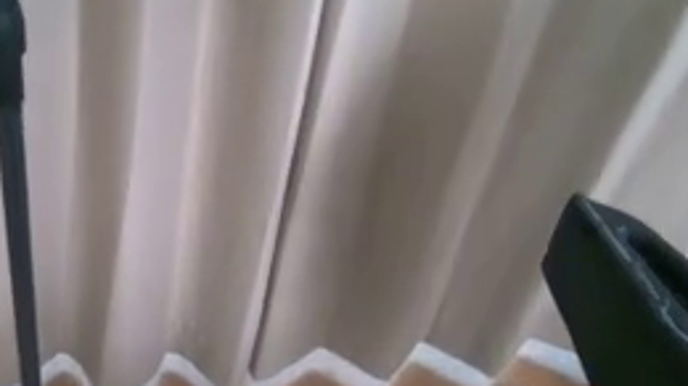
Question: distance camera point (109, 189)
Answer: The distance from the camera to point (109, 189) is 40.5 inches.

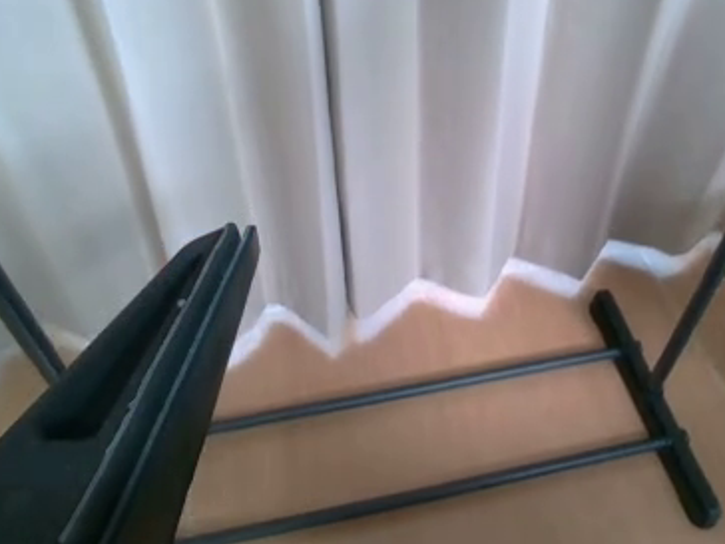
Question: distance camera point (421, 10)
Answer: The distance from the camera to point (421, 10) is 29.3 inches.

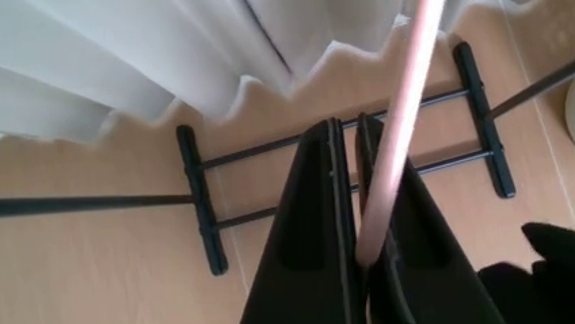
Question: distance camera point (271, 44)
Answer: The distance from the camera to point (271, 44) is 33.3 inches.

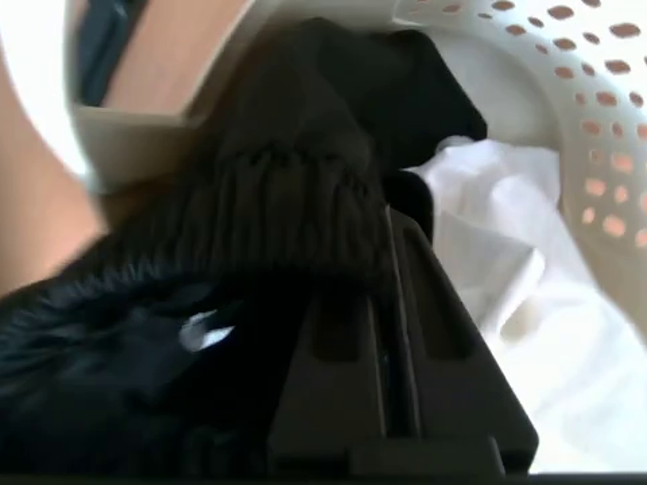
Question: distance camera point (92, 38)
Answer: The distance from the camera to point (92, 38) is 16.2 inches.

